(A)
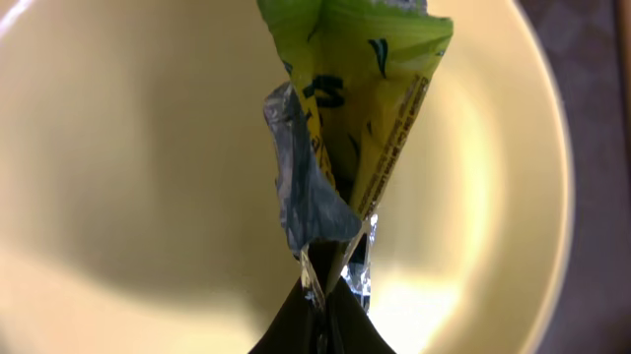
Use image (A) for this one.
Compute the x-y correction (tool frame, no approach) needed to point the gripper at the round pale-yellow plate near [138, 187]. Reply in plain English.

Go 5.5 centimeters to the left and 2.6 centimeters up.

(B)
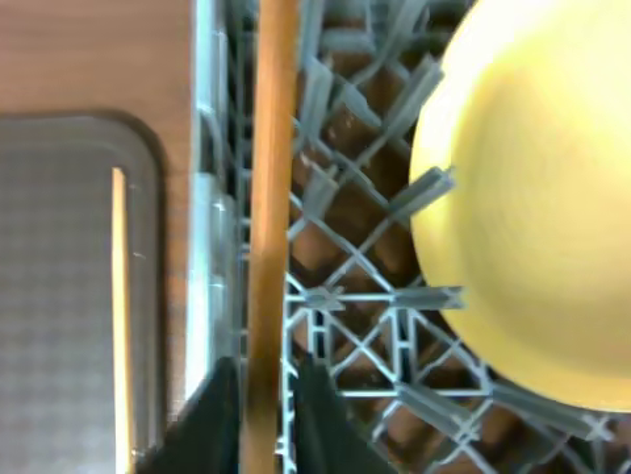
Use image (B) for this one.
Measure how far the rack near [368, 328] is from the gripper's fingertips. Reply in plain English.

17.5 centimeters.

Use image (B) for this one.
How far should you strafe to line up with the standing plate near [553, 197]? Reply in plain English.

Approximately 13.4 centimeters to the right.

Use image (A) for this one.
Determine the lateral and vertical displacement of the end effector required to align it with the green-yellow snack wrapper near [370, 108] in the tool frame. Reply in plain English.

You'd go 1.4 centimeters to the right and 5.3 centimeters up.

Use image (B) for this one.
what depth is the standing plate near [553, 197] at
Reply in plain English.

19.3 centimeters.

